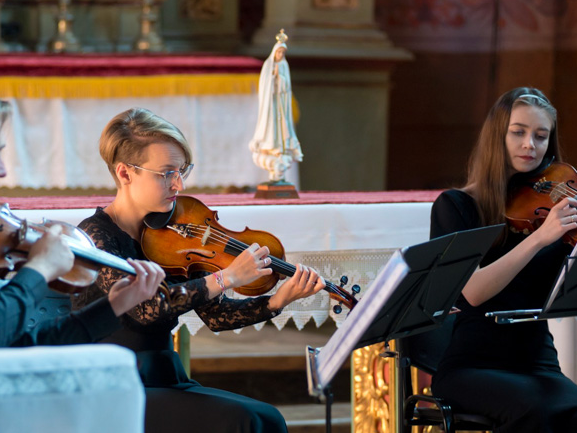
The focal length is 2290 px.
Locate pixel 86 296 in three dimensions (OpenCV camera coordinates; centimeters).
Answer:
(-50, 20, 566)

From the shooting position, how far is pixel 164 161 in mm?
5820

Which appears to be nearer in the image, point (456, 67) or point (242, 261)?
point (242, 261)

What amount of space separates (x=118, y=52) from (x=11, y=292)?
7934mm

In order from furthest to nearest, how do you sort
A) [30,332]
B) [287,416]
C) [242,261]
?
[287,416] > [242,261] > [30,332]

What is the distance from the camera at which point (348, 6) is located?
1368 cm

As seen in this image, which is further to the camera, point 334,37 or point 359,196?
point 334,37

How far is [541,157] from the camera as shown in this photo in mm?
6645

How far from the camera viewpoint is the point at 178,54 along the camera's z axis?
1138 centimetres

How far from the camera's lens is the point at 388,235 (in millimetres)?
7823

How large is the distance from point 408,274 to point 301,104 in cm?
860

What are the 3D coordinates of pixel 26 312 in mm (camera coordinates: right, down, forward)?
(-495, 181, 4321)

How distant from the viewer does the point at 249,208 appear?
757 centimetres

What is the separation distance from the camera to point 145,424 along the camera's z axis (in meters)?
5.41

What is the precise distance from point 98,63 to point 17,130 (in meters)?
0.51

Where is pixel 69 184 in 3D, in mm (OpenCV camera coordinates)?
(-1025, -150, 10711)

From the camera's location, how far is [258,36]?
44.6ft

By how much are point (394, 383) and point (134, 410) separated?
12.4 feet

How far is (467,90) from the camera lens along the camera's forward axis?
604 inches

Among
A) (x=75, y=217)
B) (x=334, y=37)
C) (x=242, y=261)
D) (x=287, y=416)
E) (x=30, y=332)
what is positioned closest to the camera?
(x=30, y=332)

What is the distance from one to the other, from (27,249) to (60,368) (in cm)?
99

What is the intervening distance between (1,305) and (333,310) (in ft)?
6.82

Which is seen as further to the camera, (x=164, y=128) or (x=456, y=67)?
(x=456, y=67)
